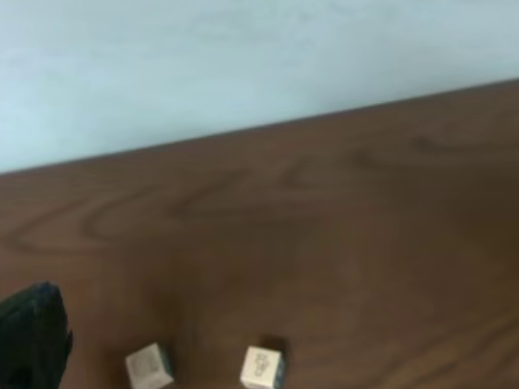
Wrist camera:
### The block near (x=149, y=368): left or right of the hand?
left

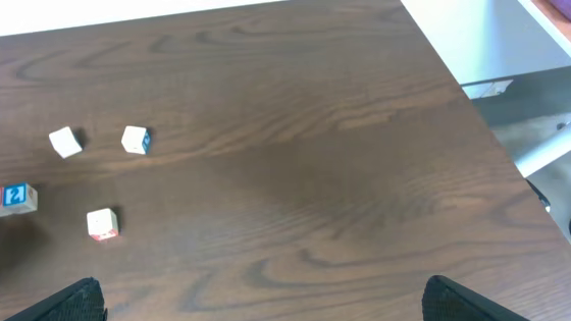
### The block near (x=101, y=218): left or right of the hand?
left

